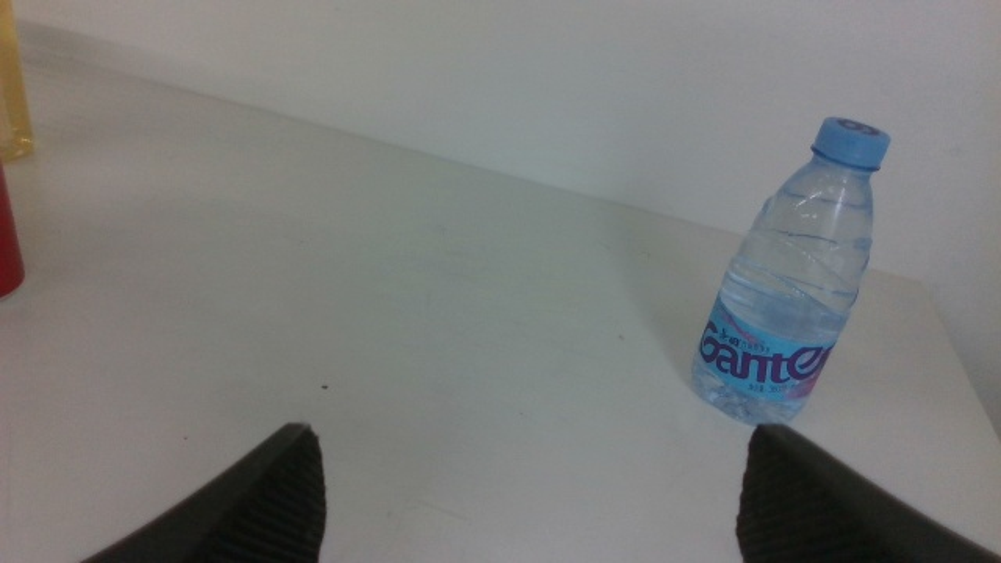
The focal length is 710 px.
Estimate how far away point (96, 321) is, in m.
0.39
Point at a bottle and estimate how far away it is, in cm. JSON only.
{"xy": [787, 296], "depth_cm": 35.3}
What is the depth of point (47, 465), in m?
0.30
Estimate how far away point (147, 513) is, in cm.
28.9
